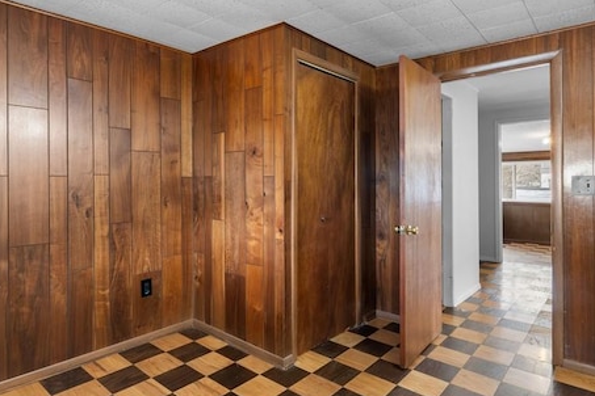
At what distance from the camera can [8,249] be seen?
2.32 meters

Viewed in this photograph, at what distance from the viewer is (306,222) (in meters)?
2.92

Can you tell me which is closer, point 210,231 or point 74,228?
point 74,228

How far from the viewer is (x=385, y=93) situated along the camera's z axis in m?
3.62

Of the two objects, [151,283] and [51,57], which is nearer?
[51,57]

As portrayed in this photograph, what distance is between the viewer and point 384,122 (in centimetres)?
364

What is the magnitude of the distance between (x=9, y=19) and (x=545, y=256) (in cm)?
765

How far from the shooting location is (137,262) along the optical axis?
300cm

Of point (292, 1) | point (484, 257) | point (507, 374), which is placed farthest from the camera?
point (484, 257)

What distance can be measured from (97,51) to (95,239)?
4.53 feet

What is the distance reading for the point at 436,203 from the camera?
328 cm

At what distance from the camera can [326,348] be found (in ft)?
10.1

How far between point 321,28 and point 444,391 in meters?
2.58

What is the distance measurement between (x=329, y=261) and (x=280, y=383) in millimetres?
1011

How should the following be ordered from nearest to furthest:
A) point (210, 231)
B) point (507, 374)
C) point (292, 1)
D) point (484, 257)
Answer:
point (292, 1) < point (507, 374) < point (210, 231) < point (484, 257)

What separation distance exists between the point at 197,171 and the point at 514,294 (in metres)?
3.82

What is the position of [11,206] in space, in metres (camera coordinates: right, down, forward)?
(-1.80, 0.05, 2.32)

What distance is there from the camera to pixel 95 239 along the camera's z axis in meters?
2.73

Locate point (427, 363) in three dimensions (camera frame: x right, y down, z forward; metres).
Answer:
(0.94, 1.21, 2.83)

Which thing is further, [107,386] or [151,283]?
[151,283]

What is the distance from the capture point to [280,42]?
263 centimetres

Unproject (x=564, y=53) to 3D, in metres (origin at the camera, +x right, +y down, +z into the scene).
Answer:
(1.91, -1.04, 2.72)

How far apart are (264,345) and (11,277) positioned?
5.72 ft
